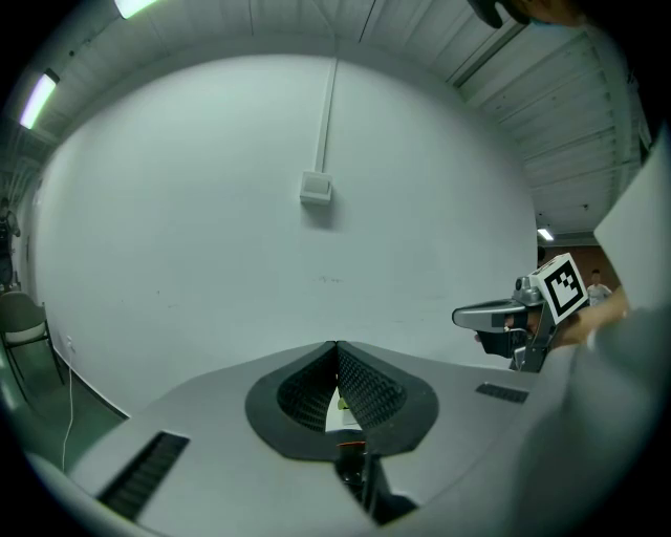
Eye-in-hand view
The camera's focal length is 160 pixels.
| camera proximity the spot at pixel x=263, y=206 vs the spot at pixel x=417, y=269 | the spot at pixel x=263, y=206 |
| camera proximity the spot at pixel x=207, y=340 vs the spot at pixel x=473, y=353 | the spot at pixel x=207, y=340 |
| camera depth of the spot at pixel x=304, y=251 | 456 mm |
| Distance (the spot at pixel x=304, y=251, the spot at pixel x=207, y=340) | 432 mm |
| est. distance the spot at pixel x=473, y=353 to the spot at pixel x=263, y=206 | 1200 mm |
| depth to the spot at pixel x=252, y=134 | 400 mm |
